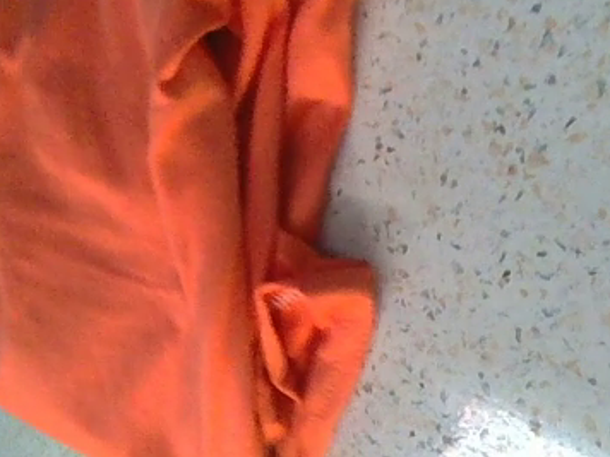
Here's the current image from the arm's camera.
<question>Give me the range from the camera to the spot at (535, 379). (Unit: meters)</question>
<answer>0.156 meters.</answer>
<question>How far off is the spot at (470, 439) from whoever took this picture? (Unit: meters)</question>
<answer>0.172 meters.</answer>
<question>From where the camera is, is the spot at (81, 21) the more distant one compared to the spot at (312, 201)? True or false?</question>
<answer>True.</answer>
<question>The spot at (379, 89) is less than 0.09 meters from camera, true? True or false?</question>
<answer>False.</answer>
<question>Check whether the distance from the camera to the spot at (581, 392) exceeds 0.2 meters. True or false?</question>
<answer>False.</answer>
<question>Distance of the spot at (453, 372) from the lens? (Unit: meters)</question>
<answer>0.173 meters.</answer>
